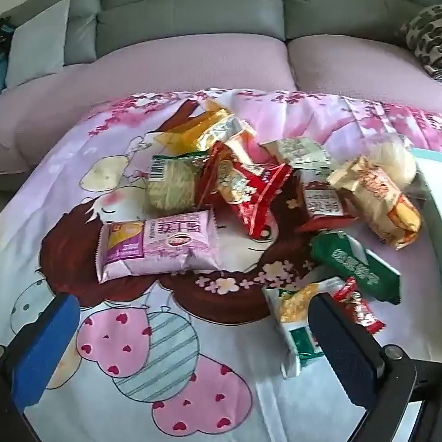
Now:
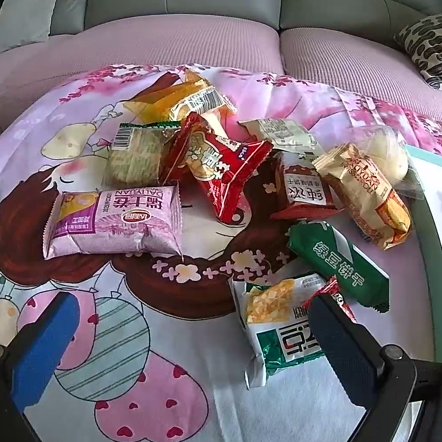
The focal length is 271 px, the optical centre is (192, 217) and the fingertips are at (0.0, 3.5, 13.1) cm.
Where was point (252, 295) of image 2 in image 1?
[284, 299]
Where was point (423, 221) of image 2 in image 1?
[432, 218]
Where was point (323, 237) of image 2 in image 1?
[341, 244]
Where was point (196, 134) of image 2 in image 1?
[224, 163]
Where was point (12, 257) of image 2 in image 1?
[67, 283]
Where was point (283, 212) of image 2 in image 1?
[305, 226]
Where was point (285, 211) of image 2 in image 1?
[307, 224]
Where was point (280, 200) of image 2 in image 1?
[302, 213]
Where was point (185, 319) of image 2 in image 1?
[228, 325]
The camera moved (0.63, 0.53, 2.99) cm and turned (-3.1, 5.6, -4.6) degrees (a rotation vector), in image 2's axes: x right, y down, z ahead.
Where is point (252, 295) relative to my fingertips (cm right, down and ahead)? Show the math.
Match in image 1: (284, 299)
Lens distortion: too large to triangulate
Depth by eye ≈ 14.7 cm
Right of the camera ≈ 3.5 cm
Down from the camera ≈ 4.4 cm
From the fingertips = (right, down, depth) − fingertips = (3.5, 4.4, 14.7) − (0.0, 3.5, 13.1) = (3.5, 0.9, 1.6) cm
Between the fingers? maybe
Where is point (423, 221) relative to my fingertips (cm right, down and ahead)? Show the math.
Match in image 1: (432, 218)
Lens distortion: too large to triangulate
Depth by eye ≈ 17.7 cm
Right of the camera ≈ 20.8 cm
Down from the camera ≈ 0.3 cm
From the fingertips = (right, down, depth) − fingertips = (20.8, 0.3, 17.7) − (0.0, 3.5, 13.1) = (20.8, -3.2, 4.6) cm
Between the fingers? no
